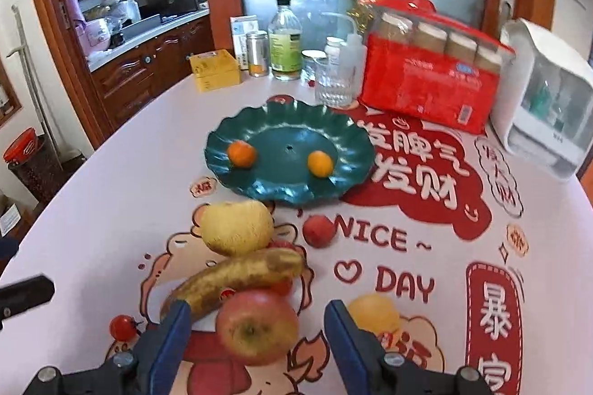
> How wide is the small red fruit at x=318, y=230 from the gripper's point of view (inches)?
1.3
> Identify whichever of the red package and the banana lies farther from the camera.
red package
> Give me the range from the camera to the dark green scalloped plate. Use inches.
16.4
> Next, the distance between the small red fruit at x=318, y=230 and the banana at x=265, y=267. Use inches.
3.2
